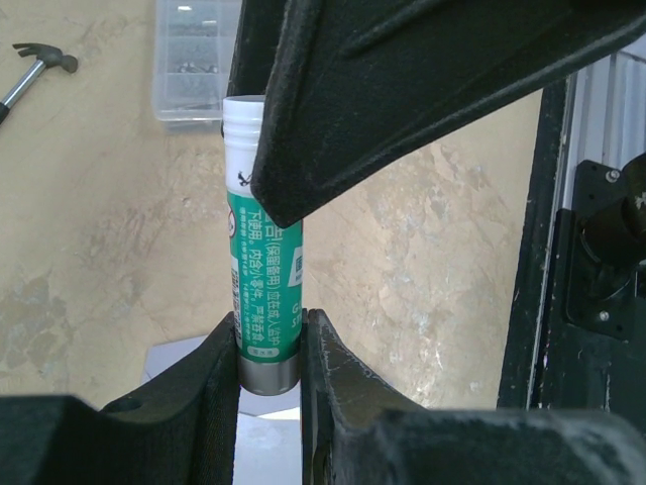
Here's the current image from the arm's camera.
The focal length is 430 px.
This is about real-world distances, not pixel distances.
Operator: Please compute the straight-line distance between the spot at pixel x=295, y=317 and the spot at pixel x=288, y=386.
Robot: approx. 2.2 centimeters
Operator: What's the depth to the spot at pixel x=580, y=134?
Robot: approx. 54.2 centimeters
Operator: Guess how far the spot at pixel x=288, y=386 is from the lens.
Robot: approx. 12.5 centimeters
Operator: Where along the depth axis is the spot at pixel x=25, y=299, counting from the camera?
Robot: approx. 37.5 centimeters
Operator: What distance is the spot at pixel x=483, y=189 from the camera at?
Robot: approx. 49.5 centimeters
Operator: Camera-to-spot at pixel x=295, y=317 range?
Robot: approx. 11.8 centimeters
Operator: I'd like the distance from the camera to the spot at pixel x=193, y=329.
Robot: approx. 38.9 centimeters
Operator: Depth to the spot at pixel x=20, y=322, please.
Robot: approx. 36.7 centimeters
